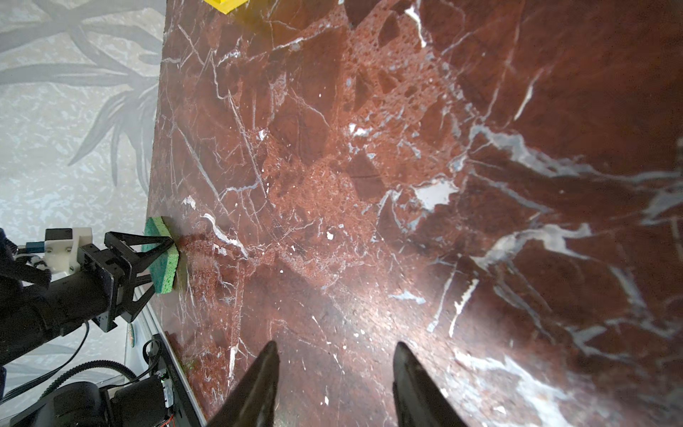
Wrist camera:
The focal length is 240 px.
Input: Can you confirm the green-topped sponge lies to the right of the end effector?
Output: no
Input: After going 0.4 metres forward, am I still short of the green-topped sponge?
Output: no
